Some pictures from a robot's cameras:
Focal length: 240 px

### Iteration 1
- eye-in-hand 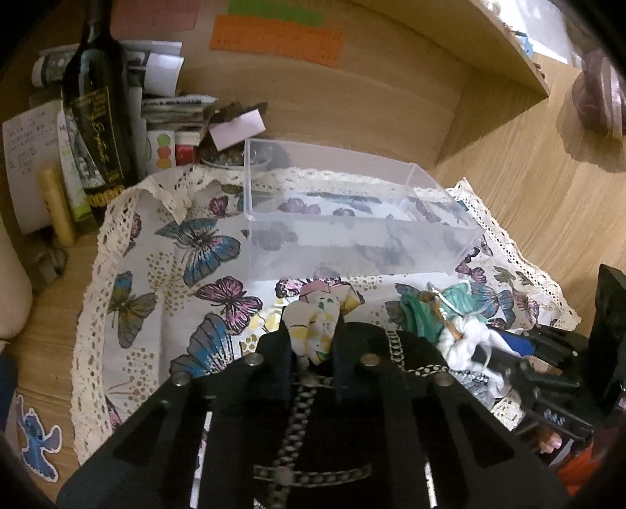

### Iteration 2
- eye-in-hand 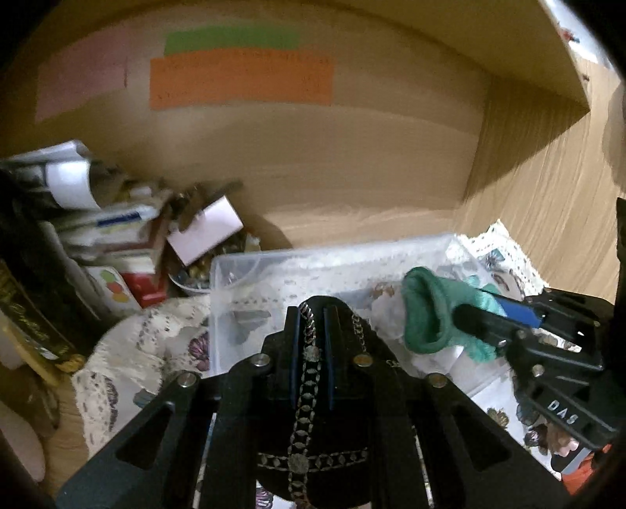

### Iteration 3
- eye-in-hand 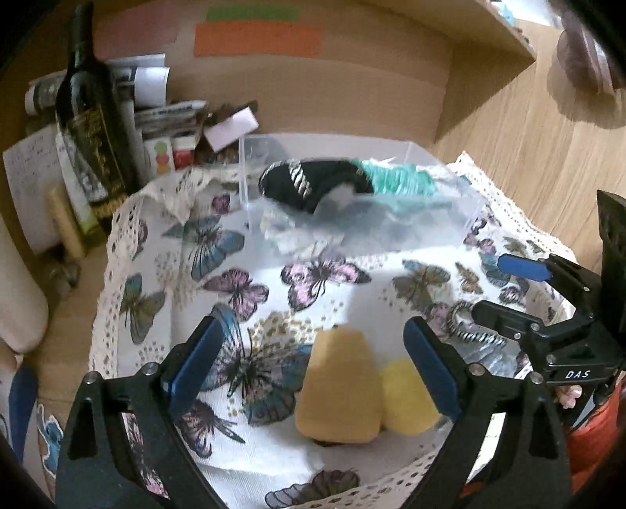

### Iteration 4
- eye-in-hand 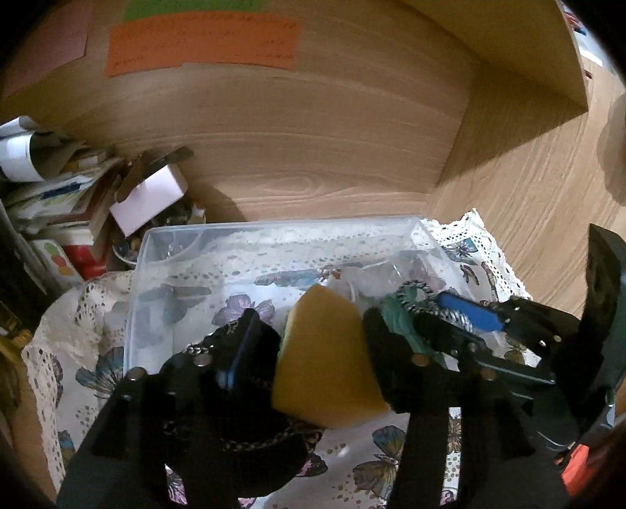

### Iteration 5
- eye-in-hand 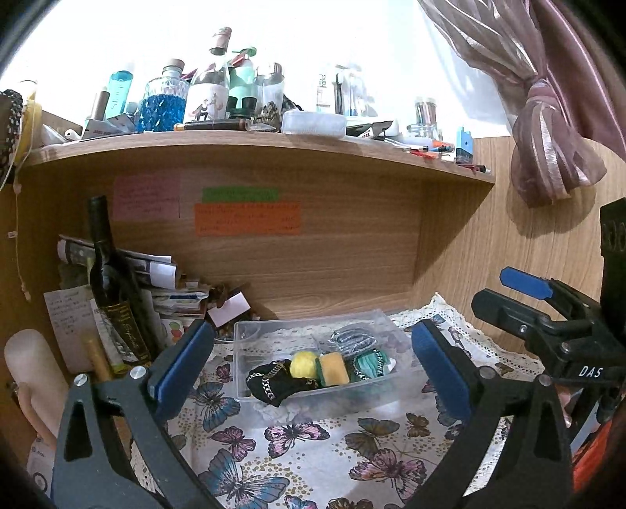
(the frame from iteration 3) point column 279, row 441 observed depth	10 centimetres
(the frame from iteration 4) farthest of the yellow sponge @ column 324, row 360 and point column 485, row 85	Point column 485, row 85
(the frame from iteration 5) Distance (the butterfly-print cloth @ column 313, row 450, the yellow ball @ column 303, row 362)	12 centimetres
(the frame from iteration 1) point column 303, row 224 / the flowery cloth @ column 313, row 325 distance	8 centimetres
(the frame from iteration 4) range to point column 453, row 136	34 centimetres
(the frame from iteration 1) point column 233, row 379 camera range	7 centimetres
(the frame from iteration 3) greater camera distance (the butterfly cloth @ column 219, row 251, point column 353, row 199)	The butterfly cloth @ column 219, row 251
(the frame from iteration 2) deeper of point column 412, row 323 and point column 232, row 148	Point column 232, row 148
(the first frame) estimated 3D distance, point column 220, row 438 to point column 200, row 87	40 centimetres
